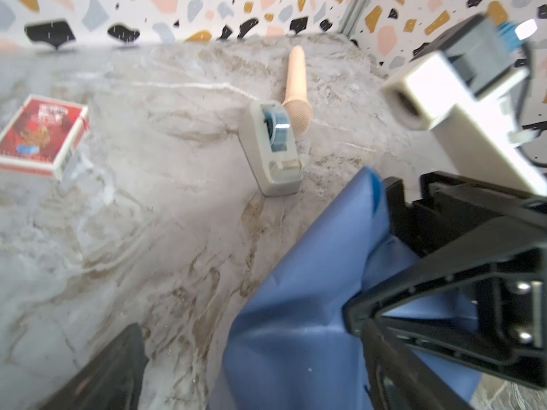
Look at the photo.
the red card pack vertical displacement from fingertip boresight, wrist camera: up by 0.01 m
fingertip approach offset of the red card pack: 0.19 m
